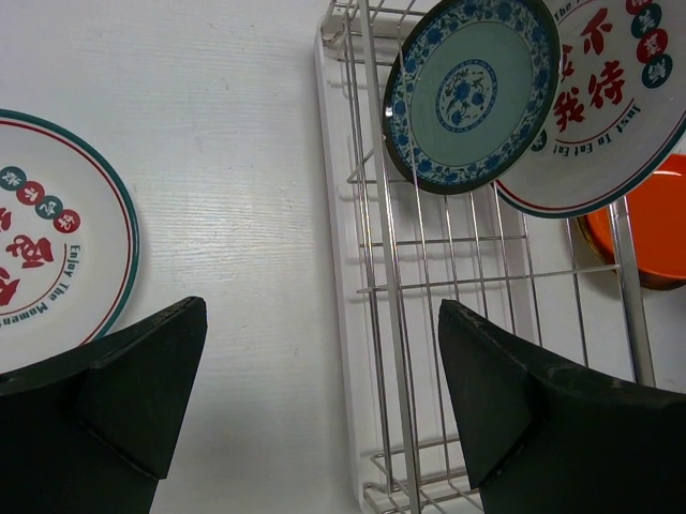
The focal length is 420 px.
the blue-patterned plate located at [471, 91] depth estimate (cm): 32
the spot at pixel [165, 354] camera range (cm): 12
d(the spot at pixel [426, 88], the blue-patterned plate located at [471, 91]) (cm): 5
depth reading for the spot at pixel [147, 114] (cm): 35
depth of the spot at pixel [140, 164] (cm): 34
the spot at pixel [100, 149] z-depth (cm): 34
